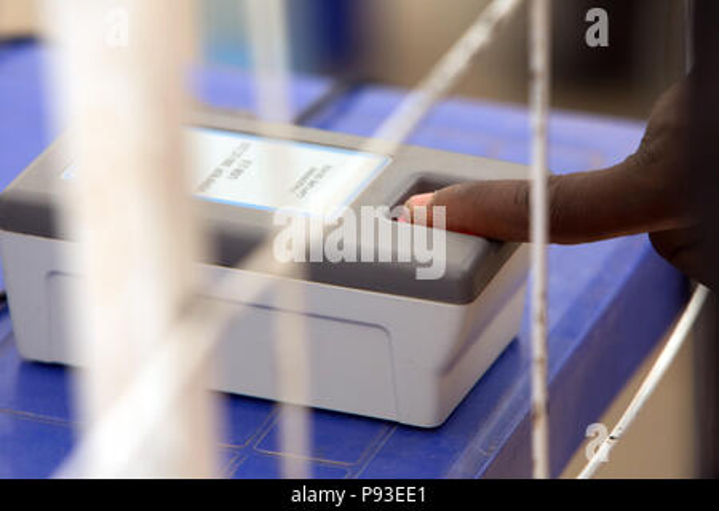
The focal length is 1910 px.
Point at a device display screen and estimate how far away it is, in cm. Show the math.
Location: (274, 173)
Endpoints: (72, 166), (369, 179)
Apparent size = sqrt((369 - 72)**2 + (179 - 166)**2) = 297 px
Real size ~ 9.3 cm
Depth = focal length * real size / apparent size = 1910 * 9.3 / 297 = 59.8 cm
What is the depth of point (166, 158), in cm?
40.4
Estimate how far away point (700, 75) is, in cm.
53.9
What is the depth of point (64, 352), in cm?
60.5
